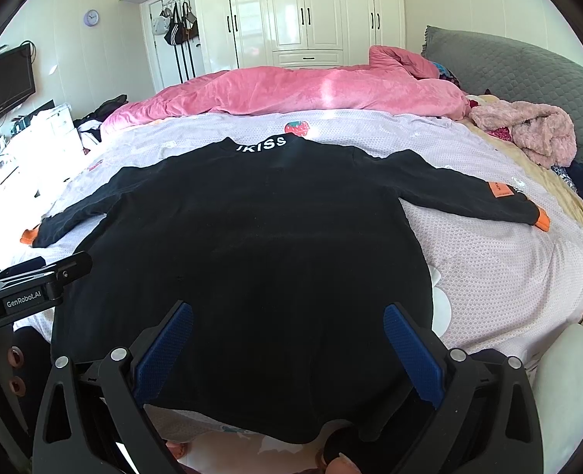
### distance from camera to the spot at pixel 408,207, in inches? Answer in JSON.
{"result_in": 10.1}

### Camera-to-spot at pixel 315,383 range, in inches? Answer in JSON.
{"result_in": 5.6}

### Which object has the greater depth, the spot at pixel 136,80 or the spot at pixel 361,385? Answer in JSON.
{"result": "spot at pixel 136,80"}

### Find the distance between the spot at pixel 315,383 and the spot at pixel 361,385. I need it in inches. Answer in JSON.
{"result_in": 1.3}

### Where along the depth axis is the spot at pixel 304,403, counting from the camera, in inches? Answer in JSON.
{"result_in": 5.2}

